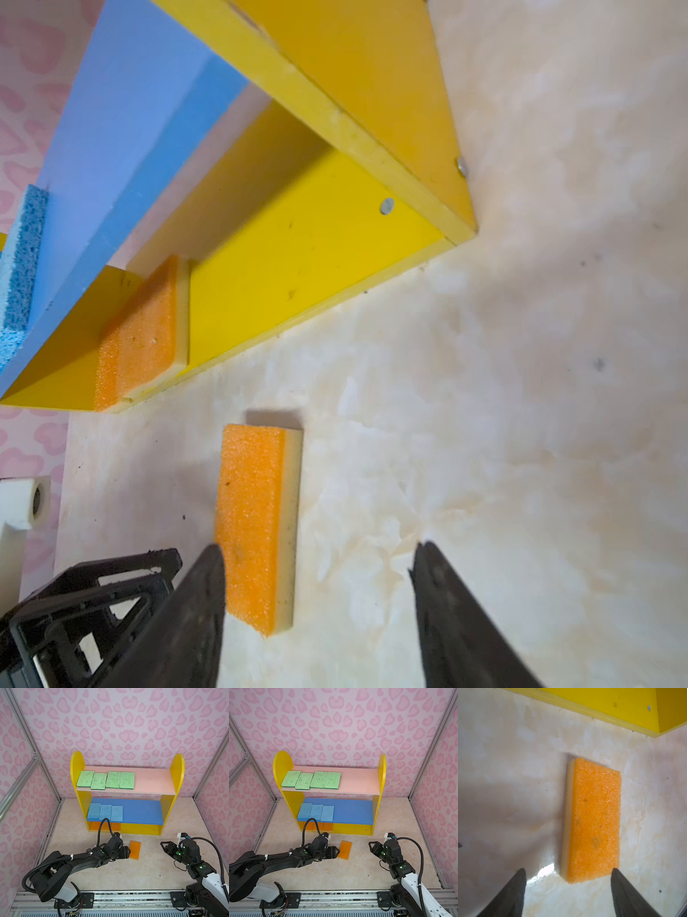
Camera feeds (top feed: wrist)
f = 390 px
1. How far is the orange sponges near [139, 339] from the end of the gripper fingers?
Roughly 387 millimeters.
